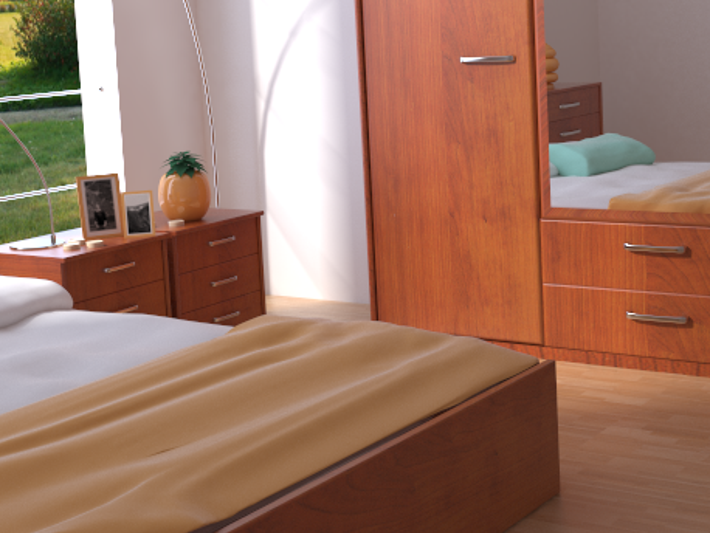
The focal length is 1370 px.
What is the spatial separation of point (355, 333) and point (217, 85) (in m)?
2.37

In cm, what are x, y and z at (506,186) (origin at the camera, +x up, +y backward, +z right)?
(24, -413, 45)

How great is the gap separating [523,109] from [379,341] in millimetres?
1273

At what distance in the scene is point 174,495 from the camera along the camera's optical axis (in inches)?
85.4

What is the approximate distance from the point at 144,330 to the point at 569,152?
1.36m

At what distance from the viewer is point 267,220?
5263 mm

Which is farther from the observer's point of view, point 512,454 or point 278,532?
point 512,454

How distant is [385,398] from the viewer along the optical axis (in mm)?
2665

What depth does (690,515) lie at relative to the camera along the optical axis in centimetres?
288

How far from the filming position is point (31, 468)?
2318 mm

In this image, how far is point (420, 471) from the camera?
255 cm

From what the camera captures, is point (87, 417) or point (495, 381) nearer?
point (87, 417)

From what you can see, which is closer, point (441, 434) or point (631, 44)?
point (441, 434)

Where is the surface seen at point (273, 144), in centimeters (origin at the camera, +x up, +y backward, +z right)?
(46, -518, -31)

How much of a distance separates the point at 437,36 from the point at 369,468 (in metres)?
2.06

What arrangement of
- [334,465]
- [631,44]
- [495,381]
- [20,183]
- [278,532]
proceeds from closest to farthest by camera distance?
[278,532]
[334,465]
[495,381]
[631,44]
[20,183]

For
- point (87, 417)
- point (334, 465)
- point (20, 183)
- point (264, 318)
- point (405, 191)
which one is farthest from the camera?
point (20, 183)

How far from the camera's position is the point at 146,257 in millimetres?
4129

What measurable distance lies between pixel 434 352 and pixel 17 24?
4299mm

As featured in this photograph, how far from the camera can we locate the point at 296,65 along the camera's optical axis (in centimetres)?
505

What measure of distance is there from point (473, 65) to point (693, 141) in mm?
718

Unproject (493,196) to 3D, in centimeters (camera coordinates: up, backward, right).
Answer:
(21, -416, 42)

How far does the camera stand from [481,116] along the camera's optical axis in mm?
4134
